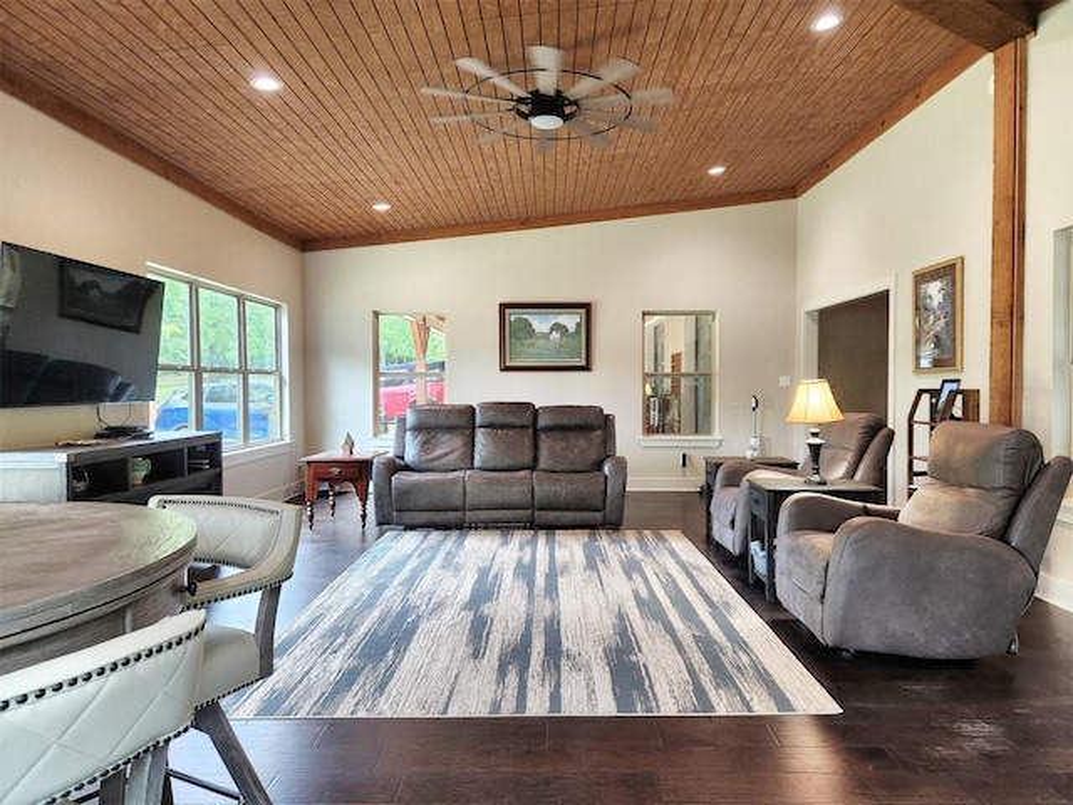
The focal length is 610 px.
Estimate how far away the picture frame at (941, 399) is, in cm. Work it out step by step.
Edges: (959, 379), (932, 418)
Actual size ≈ 31.6 cm
Apparent size = √((959 − 932)² + (418 − 379)²) = 47 px
Distance from the camera = focal length × actual size / apparent size = 610 × 31.6 / 47 = 410.1 cm
